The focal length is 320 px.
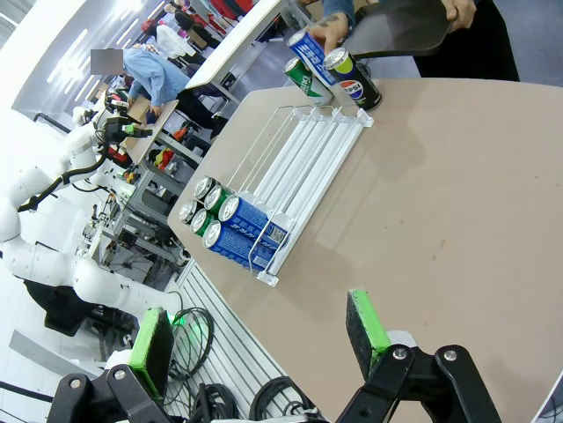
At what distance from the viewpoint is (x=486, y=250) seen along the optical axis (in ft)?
1.134

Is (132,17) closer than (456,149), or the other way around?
(456,149)

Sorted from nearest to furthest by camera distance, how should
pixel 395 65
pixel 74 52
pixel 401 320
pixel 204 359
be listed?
1. pixel 401 320
2. pixel 204 359
3. pixel 395 65
4. pixel 74 52

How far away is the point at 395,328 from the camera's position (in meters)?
0.387

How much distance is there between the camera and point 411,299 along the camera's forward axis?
391 mm

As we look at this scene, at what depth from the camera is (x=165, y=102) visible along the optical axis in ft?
8.102

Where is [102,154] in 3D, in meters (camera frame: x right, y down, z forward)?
(-0.622, -0.219, 0.972)

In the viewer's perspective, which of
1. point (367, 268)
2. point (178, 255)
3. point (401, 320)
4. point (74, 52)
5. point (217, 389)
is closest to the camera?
point (401, 320)

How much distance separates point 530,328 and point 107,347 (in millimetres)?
4198

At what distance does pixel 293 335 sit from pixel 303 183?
1.012ft

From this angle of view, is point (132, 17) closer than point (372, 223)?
No

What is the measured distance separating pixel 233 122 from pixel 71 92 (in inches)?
226.13

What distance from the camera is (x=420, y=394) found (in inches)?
3.55

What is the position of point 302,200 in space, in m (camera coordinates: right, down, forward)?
(0.039, -0.035, 0.636)

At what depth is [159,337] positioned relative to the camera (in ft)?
0.385

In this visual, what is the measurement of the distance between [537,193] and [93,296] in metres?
1.060

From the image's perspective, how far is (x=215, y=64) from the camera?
6.554ft

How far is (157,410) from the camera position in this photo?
7.6cm

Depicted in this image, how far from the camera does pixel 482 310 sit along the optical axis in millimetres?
316

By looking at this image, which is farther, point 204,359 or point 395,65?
point 395,65

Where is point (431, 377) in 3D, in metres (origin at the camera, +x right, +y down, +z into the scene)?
(0.048, 0.051, 0.086)

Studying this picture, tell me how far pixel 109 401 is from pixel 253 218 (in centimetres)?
46.8

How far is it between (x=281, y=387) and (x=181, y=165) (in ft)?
12.664
